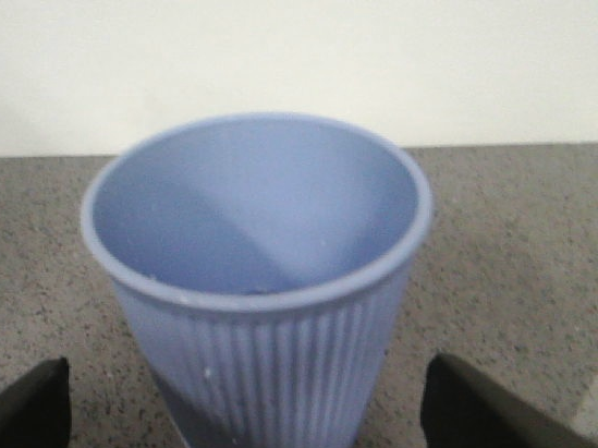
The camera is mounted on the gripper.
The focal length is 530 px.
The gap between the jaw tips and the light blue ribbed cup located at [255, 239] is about 7.1 cm.
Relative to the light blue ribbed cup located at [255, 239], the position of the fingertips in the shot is lower.
